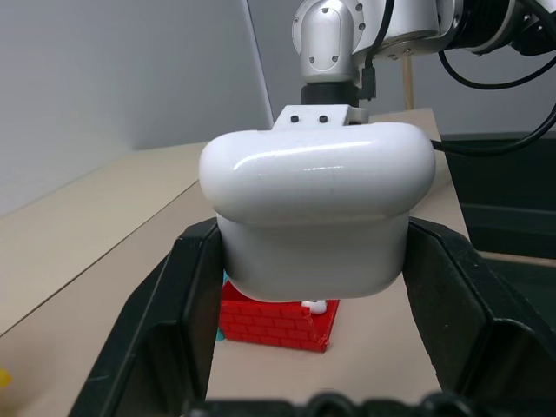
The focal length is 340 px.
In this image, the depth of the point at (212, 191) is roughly 7.3 centimeters.
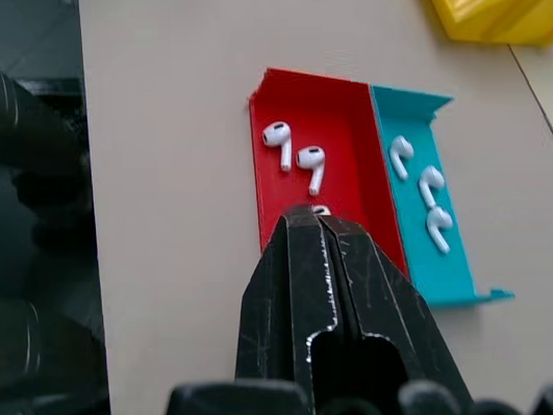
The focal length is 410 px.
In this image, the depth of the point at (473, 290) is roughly 25.4 centimeters.
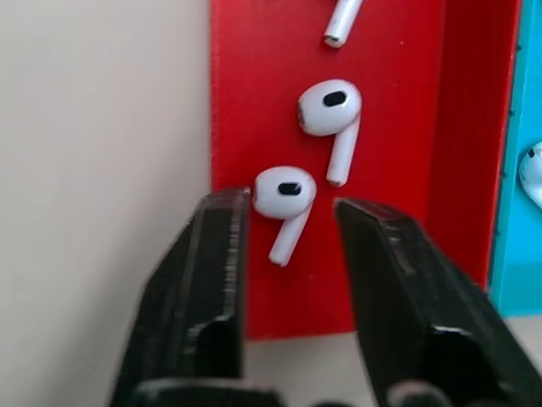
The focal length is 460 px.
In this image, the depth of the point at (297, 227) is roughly 13.3 centimeters.
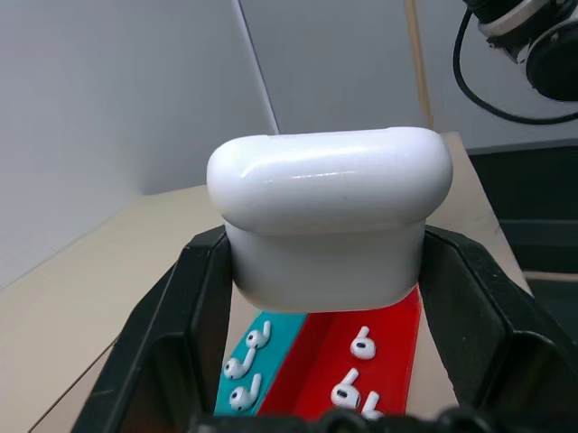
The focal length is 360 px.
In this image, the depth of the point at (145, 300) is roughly 6.7 centimeters.
